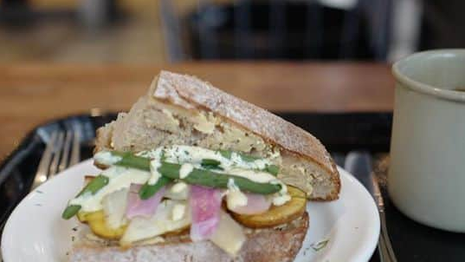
the sandwich near <196, 187> / the sliced bread near <220, 130> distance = 2 in.
the sliced bread near <220, 130> camera depth = 21 in.
line length the spot at <243, 252> to the spot at <432, 154> = 5 in.
the sandwich near <196, 187> observed depth = 19 in.
the spot at <326, 205> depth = 22 in.
depth of the spot at <231, 243> = 19 in.
the spot at <243, 252> observed depth = 19 in.
